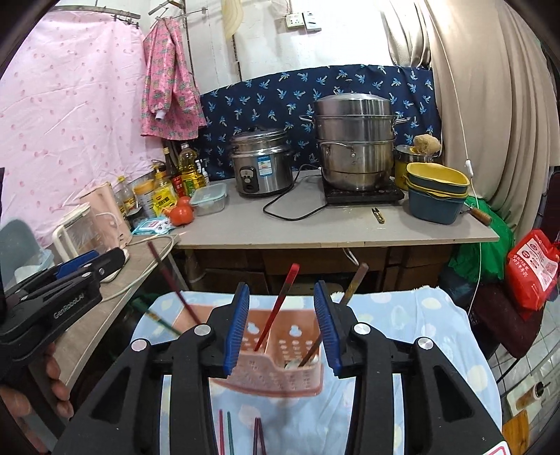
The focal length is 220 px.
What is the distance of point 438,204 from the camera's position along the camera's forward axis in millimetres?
503

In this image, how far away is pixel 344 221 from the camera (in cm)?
62.9

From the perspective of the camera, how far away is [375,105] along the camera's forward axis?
0.52m

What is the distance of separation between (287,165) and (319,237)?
0.39m

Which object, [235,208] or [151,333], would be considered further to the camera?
[235,208]

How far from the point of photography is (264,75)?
0.90 meters

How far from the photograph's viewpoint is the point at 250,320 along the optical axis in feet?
0.89

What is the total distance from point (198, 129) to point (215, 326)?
119.4cm

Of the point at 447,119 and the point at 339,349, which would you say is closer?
the point at 339,349

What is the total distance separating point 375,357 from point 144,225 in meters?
0.88

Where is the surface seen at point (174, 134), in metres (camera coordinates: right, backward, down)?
(-0.555, -0.944, -0.526)

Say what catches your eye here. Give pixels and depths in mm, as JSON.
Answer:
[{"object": "pink basket", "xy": [280, 378], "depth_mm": 232}]

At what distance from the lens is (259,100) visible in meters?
0.89

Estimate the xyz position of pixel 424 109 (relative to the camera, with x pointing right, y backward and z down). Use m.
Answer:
(0.632, -0.682, -0.555)

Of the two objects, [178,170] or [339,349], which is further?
[178,170]

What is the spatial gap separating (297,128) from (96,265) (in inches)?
39.80

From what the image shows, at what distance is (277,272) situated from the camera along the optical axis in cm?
75.2

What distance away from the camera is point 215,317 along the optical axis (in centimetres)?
8.9
